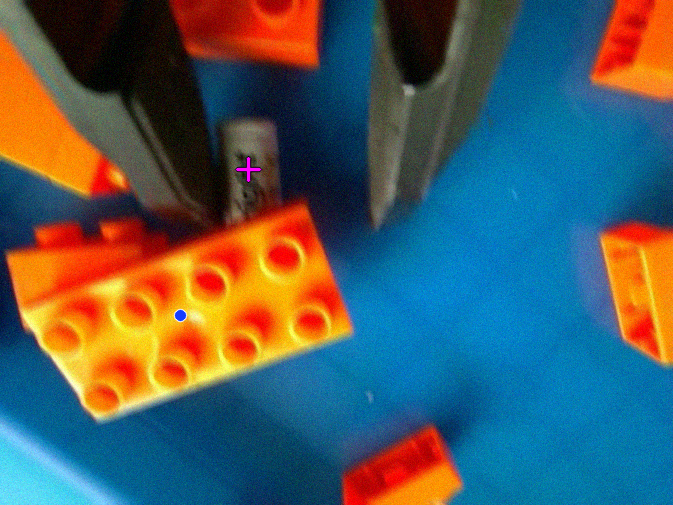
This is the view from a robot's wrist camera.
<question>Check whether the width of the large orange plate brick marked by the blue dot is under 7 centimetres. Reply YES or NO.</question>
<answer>YES</answer>
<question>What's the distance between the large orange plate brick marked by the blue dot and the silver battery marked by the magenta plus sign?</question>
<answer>approx 3.3 centimetres</answer>
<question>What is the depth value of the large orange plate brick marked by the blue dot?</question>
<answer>I'd say 8.5 centimetres.</answer>
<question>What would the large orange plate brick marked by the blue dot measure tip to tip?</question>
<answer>Probably 6.0 centimetres.</answer>
